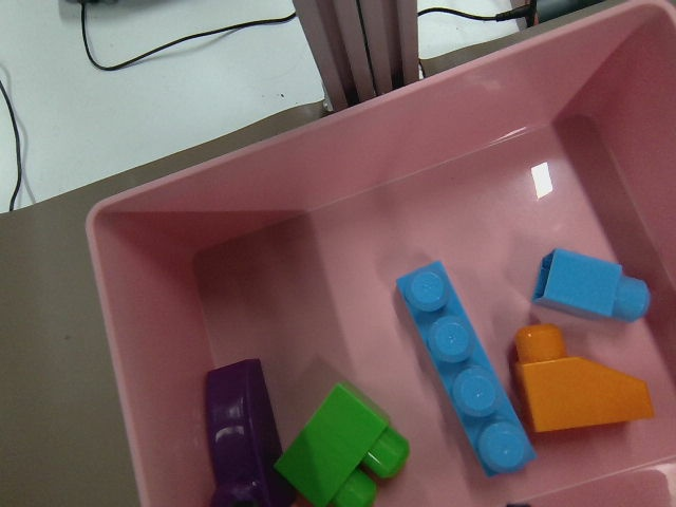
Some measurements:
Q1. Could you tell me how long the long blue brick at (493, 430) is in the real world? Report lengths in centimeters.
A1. I'd put the long blue brick at (493, 430) at 12.3cm.

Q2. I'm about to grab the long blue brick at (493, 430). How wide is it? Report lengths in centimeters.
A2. It's about 3.1cm across.

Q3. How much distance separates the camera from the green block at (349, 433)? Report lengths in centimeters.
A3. 29.1cm, roughly.

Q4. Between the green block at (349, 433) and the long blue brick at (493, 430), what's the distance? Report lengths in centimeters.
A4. That's roughly 8.3cm.

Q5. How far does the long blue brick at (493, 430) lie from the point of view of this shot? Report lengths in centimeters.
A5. It's about 27.5cm away.

